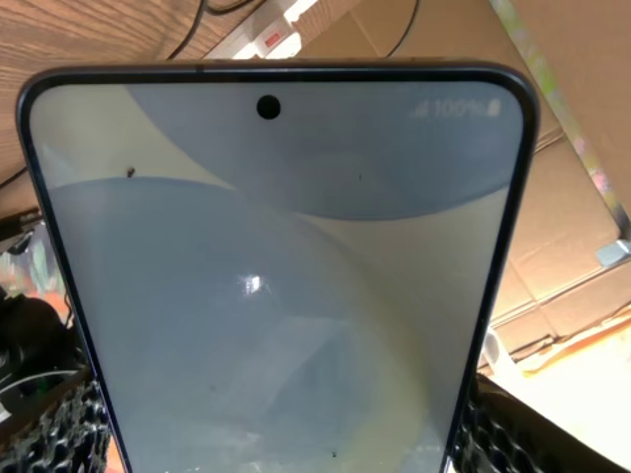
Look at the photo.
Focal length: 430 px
What's the z-distance of the spot at (125, 392) from the camera? Answer in cm. No need to be exact.
9

Say whether the spot at (458, 377) is located less than 6 centimetres from the camera that shot this. Yes or no?
no

How far back from the lens is the spot at (558, 268)? Answer in cm. No need to be exact.
95

Using depth, how far is the spot at (254, 82) from the spot at (125, 392)? Answer in cm. No need to be exact.
7

